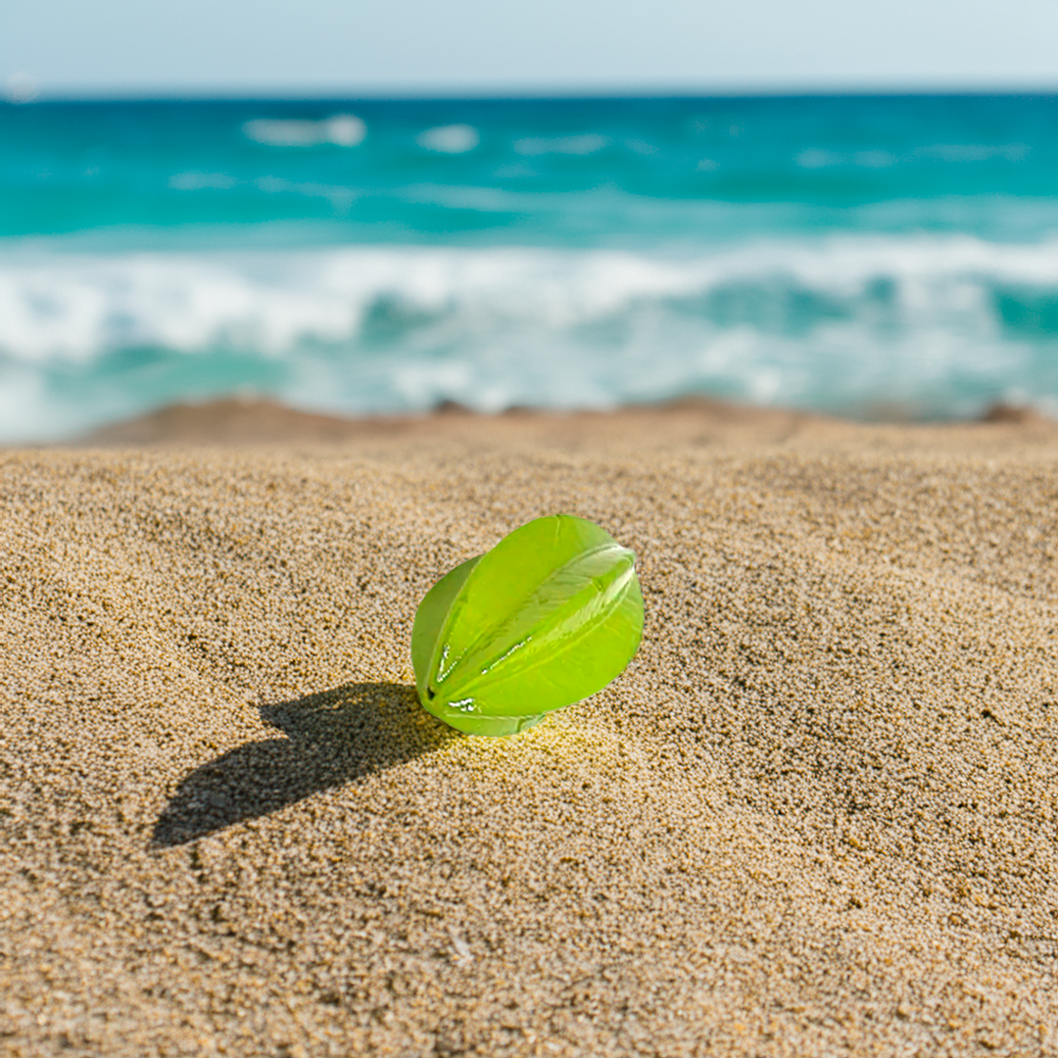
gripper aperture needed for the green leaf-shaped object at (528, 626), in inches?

1.3 in

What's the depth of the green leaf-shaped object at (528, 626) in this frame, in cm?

28.8 cm

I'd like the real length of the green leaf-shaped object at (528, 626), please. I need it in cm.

5.0 cm

